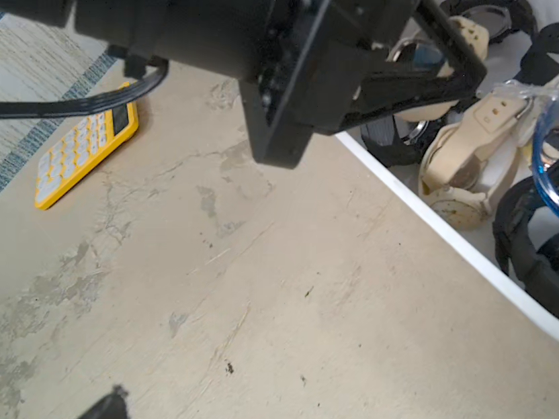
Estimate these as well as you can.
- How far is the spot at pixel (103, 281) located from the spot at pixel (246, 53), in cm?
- 32.0 cm
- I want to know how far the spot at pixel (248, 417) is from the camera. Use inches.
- 11.3 in
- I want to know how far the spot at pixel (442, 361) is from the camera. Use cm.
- 23.6 cm
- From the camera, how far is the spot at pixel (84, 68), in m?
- 0.703 m
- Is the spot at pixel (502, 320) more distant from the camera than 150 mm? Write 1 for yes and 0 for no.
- 1
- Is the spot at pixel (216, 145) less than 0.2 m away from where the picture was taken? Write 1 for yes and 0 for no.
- 0
